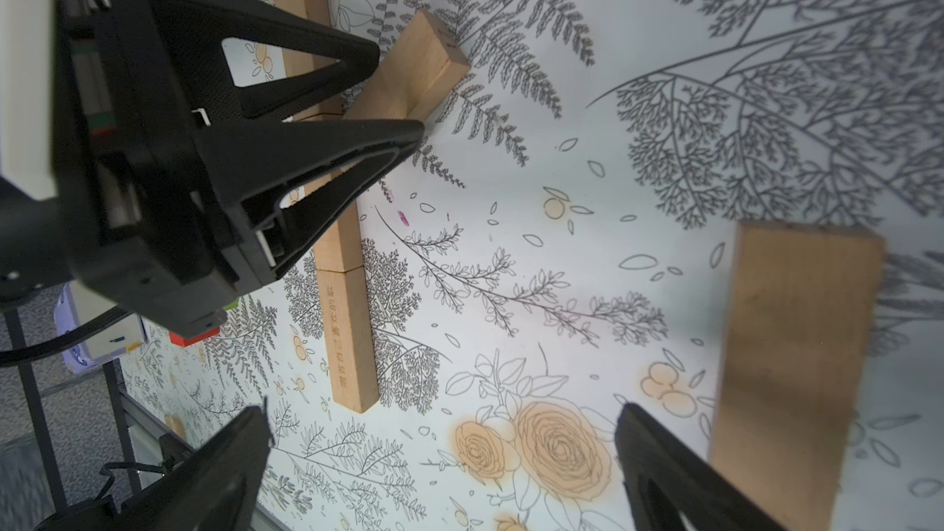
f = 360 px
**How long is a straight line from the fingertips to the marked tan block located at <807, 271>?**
Approx. 3.8 in.

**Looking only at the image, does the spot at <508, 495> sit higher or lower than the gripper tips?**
Lower.

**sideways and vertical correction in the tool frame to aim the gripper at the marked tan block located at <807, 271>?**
Right by 3.5 in, up by 1.5 in.

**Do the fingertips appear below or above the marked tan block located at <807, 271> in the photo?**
Below.

